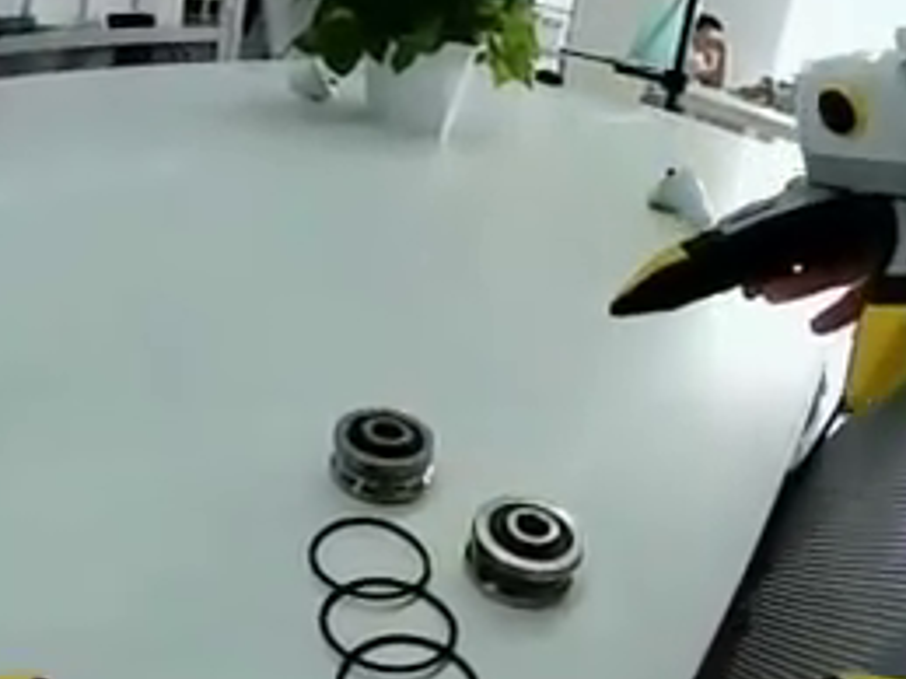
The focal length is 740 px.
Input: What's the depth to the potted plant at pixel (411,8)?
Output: 856 millimetres.
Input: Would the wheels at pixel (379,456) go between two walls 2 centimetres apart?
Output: No.
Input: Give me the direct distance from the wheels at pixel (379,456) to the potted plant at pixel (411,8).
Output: 742 millimetres.
